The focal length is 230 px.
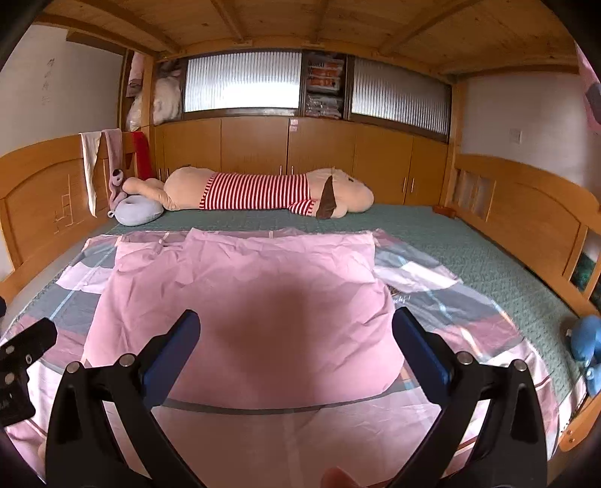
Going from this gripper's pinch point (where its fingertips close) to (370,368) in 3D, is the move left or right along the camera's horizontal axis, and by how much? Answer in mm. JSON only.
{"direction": "right", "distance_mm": 98}

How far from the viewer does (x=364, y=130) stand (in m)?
1.19

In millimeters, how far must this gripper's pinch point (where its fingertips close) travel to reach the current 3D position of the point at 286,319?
191

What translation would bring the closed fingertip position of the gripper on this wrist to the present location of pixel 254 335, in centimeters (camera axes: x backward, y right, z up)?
(-15.8, -5.8, -8.5)

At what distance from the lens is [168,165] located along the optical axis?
119.1cm

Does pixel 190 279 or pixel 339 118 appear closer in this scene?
pixel 190 279

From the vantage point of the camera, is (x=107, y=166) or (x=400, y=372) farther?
(x=107, y=166)

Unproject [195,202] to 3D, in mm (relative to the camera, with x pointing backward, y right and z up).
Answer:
(-1027, -489, 198)

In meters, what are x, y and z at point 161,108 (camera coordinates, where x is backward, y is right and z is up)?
(-1.014, -0.799, 0.799)

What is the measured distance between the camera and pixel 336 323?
31.0 centimetres

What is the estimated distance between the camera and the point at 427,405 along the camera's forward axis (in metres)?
0.26

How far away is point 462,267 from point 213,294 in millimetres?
809

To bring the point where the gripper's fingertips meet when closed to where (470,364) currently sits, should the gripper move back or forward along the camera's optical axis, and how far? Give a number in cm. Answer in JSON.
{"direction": "back", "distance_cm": 7.3}

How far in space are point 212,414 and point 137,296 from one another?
0.23 m

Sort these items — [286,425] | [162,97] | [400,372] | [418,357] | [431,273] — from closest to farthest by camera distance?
[418,357] → [286,425] → [400,372] → [431,273] → [162,97]

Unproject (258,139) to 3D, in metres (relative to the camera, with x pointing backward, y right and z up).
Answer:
(-1.185, -0.215, 0.580)

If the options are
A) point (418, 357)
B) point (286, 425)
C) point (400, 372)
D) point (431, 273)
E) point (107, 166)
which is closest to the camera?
point (418, 357)

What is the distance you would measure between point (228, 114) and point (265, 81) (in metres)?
0.30

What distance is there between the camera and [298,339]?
0.29 metres

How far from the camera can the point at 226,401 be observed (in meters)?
0.25

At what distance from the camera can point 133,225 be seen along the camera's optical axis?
2.768 feet

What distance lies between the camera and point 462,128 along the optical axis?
108.0cm

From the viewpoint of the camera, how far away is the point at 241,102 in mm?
1146

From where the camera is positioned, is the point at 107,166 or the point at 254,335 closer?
the point at 254,335

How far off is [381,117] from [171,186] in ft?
4.09

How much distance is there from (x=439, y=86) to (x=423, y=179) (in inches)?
27.33

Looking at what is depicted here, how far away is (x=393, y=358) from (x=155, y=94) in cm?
158.6
